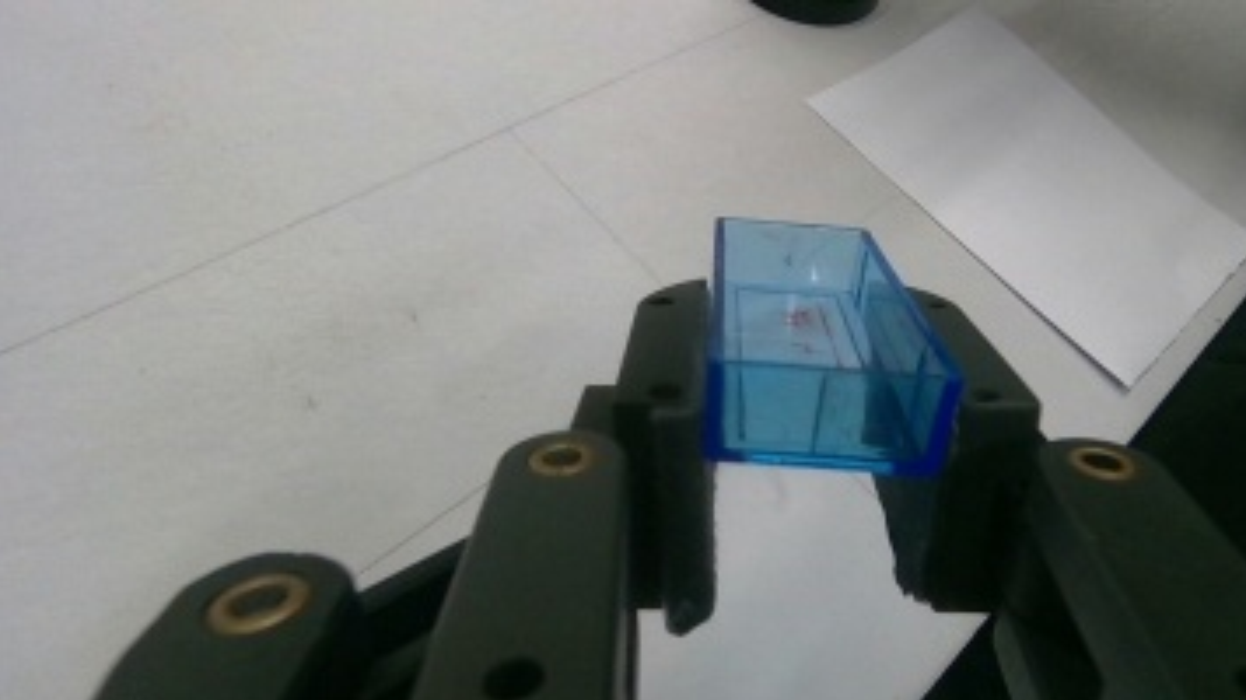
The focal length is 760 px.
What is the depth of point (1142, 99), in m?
0.315
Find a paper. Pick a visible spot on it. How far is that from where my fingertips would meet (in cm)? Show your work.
Where the fingertips would meet: pixel (772, 387), depth: about 10.8 cm
Paper: pixel (1107, 243), depth: about 26.9 cm
Forward = object depth - fingertip depth = 26.9 - 10.8 = 16.1 cm
Right of the fingertips: about 12.6 cm
Down from the fingertips: about -5.8 cm
Straight-line distance = sqrt(forward^2 + right^2 + down^2) = sqrt(16.1^2 + 12.6^2 + (-5.8)^2) = 21.3 cm
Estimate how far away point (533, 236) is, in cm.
21.8
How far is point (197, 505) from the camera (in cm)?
16.5
